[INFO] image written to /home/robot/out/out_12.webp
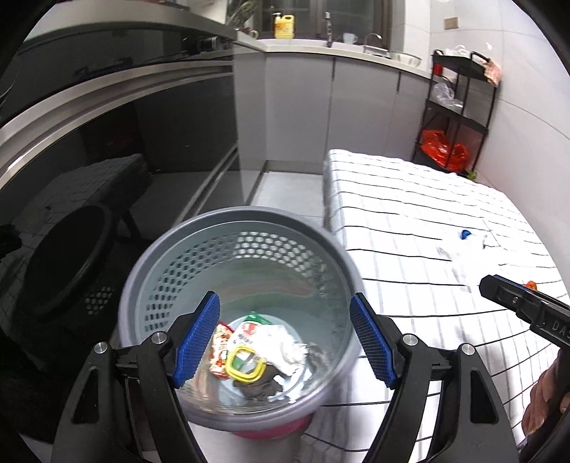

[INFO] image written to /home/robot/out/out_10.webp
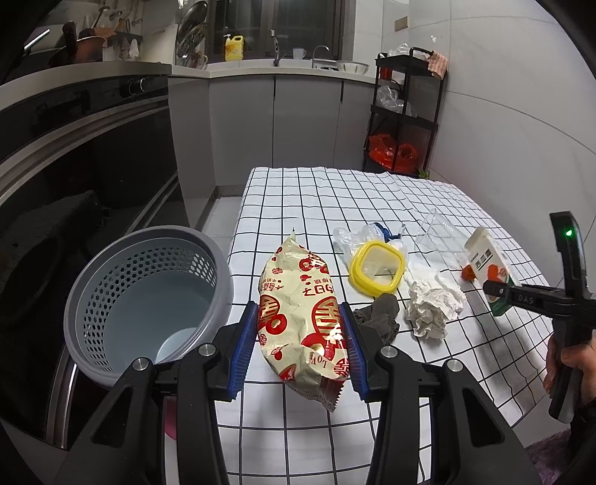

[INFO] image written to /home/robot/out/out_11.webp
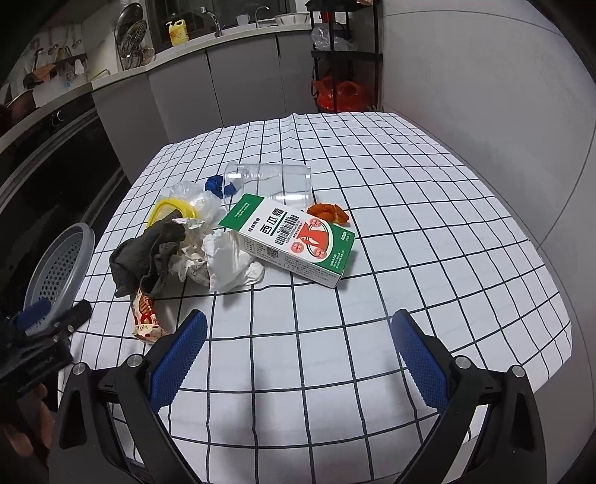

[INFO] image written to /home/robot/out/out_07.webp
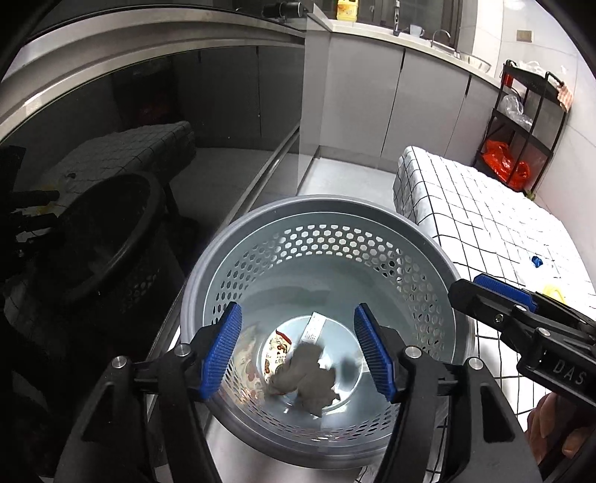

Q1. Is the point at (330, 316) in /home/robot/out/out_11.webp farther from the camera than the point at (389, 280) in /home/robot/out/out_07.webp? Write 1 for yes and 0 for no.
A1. 0

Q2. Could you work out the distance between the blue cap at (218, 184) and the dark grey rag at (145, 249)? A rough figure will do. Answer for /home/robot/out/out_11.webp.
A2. 7 in

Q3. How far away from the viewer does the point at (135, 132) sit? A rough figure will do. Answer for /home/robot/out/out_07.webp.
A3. 5 in

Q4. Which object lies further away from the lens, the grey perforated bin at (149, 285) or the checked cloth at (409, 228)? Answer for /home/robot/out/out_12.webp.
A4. the checked cloth

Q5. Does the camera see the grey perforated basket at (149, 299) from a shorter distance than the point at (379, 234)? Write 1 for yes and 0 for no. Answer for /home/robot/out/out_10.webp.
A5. 0

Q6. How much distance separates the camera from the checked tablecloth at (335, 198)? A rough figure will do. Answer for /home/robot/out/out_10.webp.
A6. 19 in

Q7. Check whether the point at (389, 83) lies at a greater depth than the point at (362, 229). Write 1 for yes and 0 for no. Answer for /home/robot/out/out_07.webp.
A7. 1

